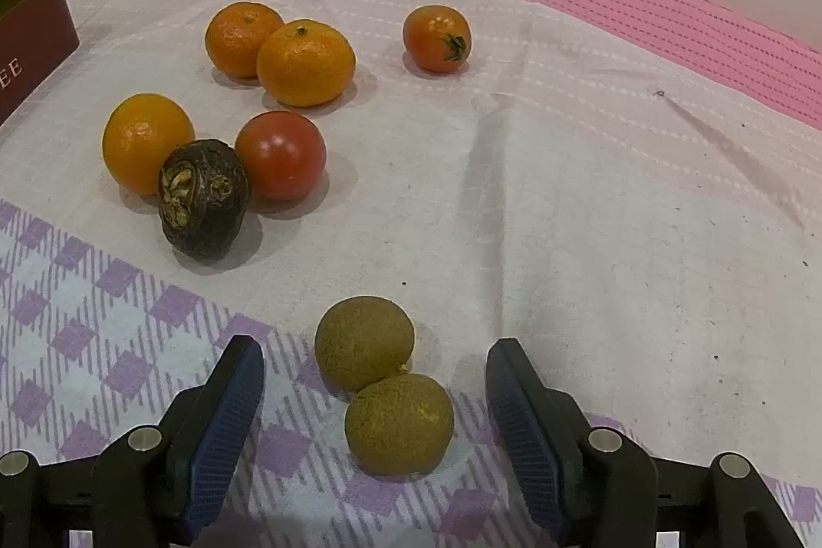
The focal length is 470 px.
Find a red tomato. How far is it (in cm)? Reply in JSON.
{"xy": [281, 155], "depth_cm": 14.3}
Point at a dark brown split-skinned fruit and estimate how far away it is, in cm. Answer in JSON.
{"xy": [204, 197], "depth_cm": 12.8}
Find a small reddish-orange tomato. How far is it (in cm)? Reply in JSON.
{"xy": [436, 37], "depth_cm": 19.4}
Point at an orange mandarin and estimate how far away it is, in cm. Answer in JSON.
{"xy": [146, 143], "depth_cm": 14.4}
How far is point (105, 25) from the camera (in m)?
0.261
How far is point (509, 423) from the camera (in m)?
0.095
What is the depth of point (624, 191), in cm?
16.1
